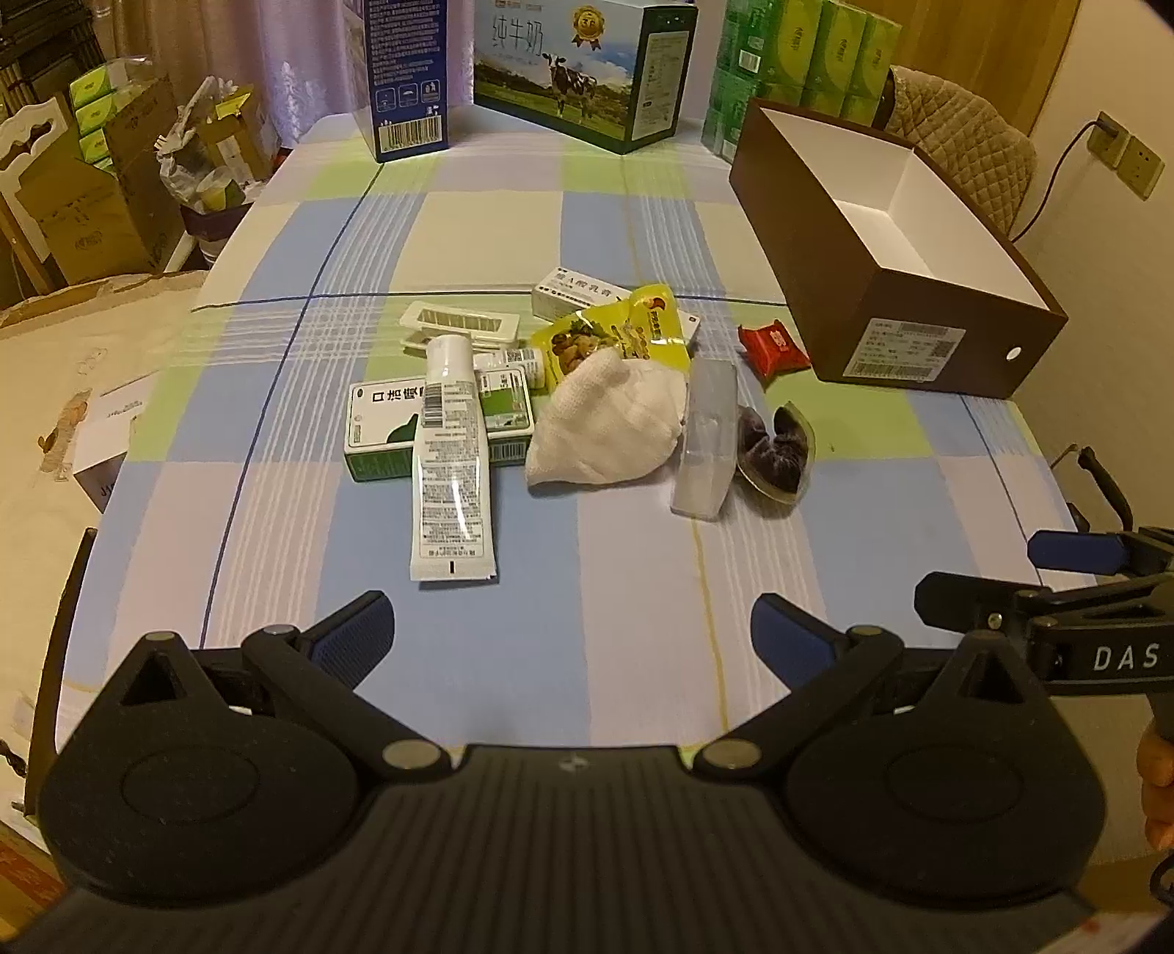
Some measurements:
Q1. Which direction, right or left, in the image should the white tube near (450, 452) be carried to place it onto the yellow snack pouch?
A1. right

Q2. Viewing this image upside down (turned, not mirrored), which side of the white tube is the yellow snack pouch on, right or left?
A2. left

